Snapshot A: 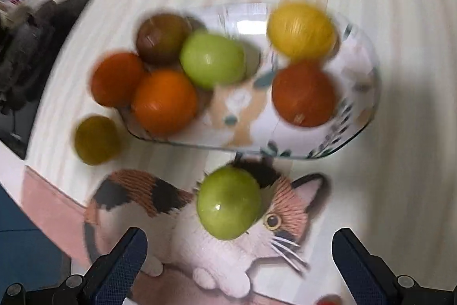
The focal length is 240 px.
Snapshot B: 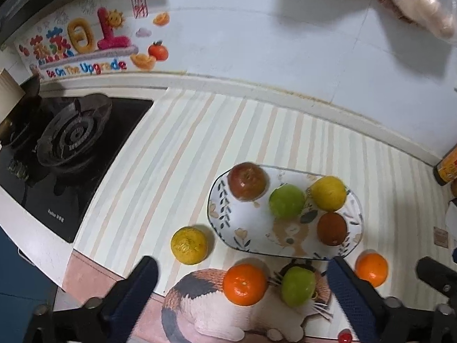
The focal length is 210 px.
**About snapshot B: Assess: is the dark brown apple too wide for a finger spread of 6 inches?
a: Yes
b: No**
b

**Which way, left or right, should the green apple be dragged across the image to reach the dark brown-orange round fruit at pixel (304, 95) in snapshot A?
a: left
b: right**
b

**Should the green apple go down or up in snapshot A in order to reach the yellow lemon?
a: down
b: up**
b

